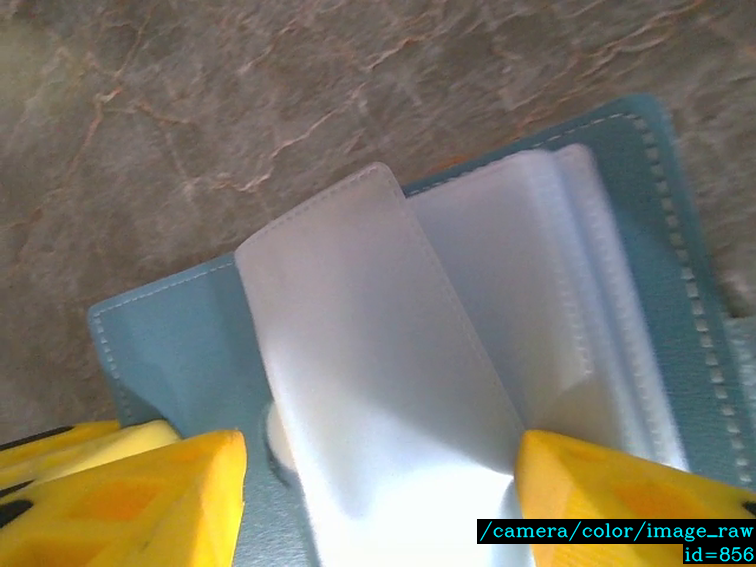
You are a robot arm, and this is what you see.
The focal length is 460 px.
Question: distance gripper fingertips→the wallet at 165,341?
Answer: 80 millimetres.

